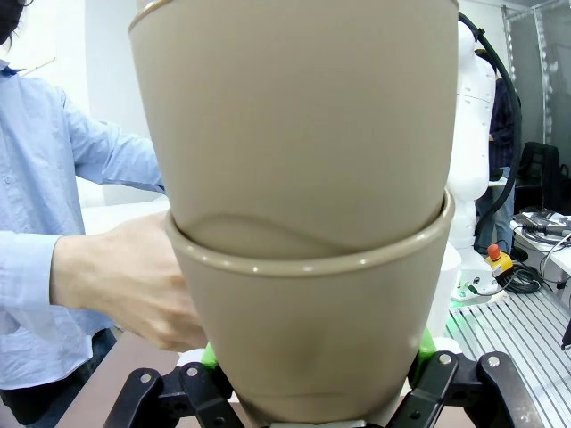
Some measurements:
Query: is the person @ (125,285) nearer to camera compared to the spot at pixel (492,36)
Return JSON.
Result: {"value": true}
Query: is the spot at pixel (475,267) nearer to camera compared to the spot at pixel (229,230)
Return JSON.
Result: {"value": false}
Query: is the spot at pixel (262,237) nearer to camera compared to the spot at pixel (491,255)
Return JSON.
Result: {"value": true}
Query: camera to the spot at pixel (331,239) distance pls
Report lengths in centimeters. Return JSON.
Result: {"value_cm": 6.5}
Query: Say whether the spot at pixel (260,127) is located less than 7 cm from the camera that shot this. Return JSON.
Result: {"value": true}
